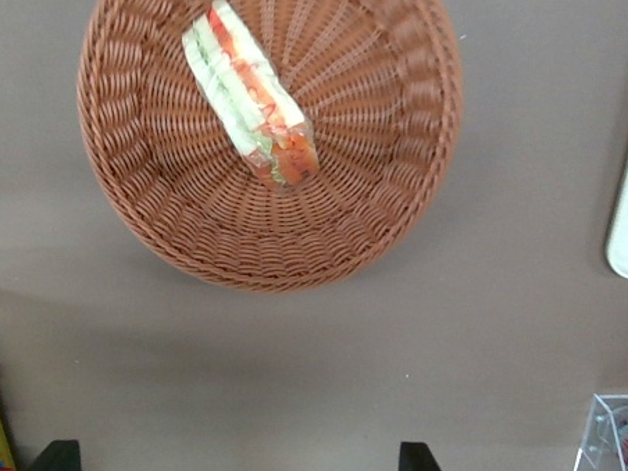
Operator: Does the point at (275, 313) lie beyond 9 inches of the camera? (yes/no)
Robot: Yes
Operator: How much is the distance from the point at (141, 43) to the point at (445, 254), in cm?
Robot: 32.6 centimeters
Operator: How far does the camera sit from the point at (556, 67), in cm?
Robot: 46.9 centimeters
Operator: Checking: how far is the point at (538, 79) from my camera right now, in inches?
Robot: 18.6 inches
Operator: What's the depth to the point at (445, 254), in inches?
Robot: 20.5 inches
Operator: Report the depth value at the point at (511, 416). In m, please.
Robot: 0.585 meters
